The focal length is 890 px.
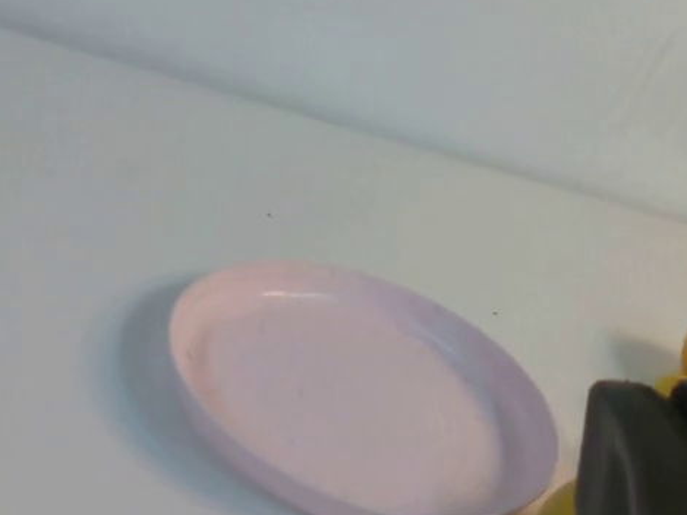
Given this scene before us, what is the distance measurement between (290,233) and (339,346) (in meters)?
0.127

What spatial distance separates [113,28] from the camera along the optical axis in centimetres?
73.2

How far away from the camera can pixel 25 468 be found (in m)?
0.315

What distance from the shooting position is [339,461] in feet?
1.224

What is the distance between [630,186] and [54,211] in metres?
0.570

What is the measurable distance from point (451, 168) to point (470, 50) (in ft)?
0.334

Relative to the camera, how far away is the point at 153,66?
750 mm

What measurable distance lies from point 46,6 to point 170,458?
1.635 feet

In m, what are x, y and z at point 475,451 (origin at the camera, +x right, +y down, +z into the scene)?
(0.061, 0.090, 0.411)

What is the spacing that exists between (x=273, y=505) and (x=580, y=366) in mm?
254

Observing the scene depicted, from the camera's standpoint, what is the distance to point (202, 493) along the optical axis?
1.094ft

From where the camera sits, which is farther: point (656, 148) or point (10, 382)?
point (656, 148)

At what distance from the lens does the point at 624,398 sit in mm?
107

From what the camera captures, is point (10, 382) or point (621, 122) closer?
point (10, 382)

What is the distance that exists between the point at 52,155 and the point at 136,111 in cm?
12.2

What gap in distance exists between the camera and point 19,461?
1.042 feet

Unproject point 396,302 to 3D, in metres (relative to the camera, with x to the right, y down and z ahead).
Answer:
(0.029, 0.025, 0.487)

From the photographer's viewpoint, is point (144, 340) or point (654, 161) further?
point (654, 161)

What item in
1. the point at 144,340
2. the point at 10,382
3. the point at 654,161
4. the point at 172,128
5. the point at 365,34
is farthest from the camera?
the point at 654,161

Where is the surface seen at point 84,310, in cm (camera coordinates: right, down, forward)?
(-12.1, 2.5, 41.2)

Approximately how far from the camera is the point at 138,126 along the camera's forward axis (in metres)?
0.632

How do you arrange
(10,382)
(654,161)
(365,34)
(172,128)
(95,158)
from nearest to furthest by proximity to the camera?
(10,382)
(95,158)
(172,128)
(365,34)
(654,161)

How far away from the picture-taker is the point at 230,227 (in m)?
0.539
